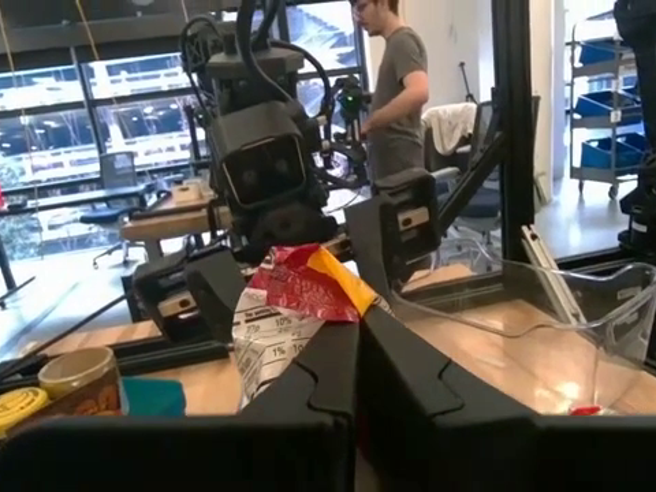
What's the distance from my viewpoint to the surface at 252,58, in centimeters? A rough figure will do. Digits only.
27
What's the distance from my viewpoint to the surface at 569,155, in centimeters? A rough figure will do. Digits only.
419
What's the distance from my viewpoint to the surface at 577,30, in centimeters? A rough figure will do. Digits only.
396
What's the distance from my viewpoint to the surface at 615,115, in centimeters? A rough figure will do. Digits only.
385
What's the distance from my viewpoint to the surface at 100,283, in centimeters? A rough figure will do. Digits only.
382
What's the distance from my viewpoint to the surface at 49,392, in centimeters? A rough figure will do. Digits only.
34
